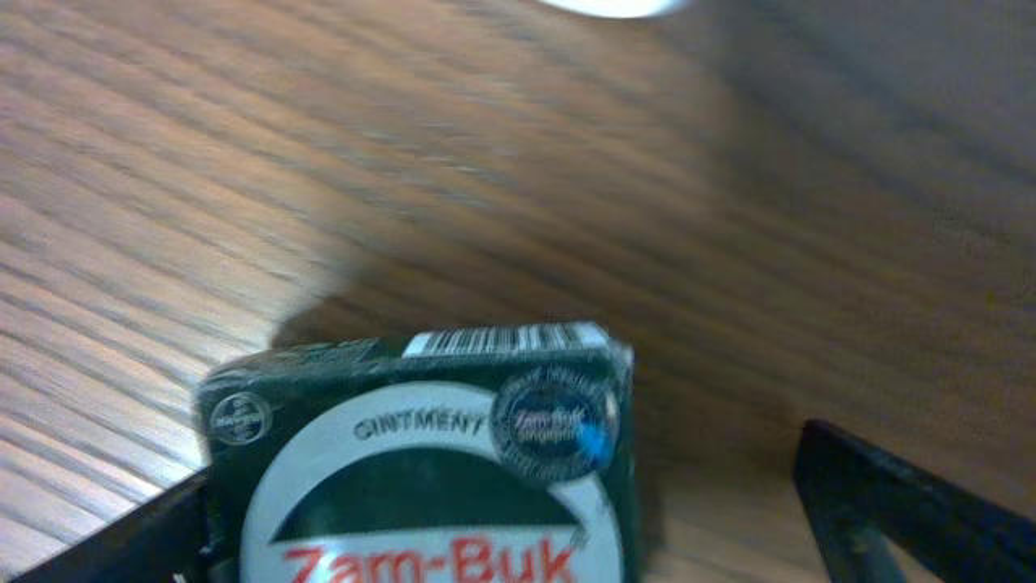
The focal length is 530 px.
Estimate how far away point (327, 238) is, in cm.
9.6
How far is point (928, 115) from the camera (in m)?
0.09
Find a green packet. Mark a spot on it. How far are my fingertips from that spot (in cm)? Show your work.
Where the fingertips would meet: pixel (512, 482), depth ~ 9.5 cm
Green packet: pixel (423, 454), depth ~ 7.1 cm
Forward = object depth - fingertip depth = 7.1 - 9.5 = -2.4 cm
Right of the fingertips ~ -1.2 cm
Down from the fingertips ~ -1.2 cm
Total distance = sqrt(forward**2 + right**2 + down**2) = sqrt((-2.4)**2 + (-1.2)**2 + (-1.2)**2) = 2.9 cm
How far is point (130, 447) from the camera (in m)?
0.10
